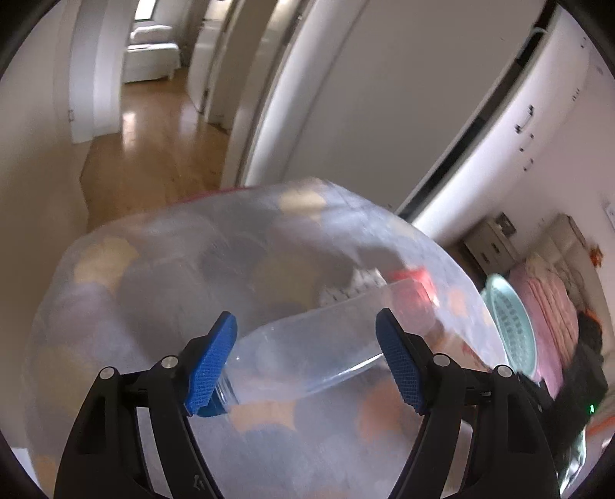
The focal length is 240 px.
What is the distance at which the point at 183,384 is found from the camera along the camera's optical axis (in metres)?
0.06

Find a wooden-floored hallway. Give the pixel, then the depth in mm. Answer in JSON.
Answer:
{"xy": [154, 154], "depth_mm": 1313}

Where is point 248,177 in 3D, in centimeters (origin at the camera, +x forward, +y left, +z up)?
(99.0, 26.5, 33.8)

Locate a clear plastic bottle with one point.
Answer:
(308, 353)

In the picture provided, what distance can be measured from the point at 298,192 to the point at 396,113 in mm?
518

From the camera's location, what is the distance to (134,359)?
11.0cm

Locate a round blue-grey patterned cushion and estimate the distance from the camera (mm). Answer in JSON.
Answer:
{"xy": [115, 307], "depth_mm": 121}

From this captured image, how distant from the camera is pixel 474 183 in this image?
2.351 feet

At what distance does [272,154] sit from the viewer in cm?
94.8

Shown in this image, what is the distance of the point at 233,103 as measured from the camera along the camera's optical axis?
61.90 inches

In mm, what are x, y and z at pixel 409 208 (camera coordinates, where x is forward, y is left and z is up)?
(615, -284, 129)

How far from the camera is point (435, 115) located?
463mm

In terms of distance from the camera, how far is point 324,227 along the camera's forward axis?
0.24m

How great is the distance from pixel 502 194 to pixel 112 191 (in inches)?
112.15

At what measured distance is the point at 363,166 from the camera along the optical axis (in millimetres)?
702

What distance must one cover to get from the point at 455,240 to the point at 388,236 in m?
1.96

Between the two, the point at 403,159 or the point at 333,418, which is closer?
the point at 333,418

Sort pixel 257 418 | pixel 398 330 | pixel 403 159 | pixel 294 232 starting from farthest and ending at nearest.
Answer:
pixel 403 159 > pixel 294 232 > pixel 257 418 > pixel 398 330

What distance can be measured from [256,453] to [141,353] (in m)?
0.10

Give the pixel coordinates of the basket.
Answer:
[511, 323]

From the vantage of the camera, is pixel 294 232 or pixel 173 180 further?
pixel 173 180
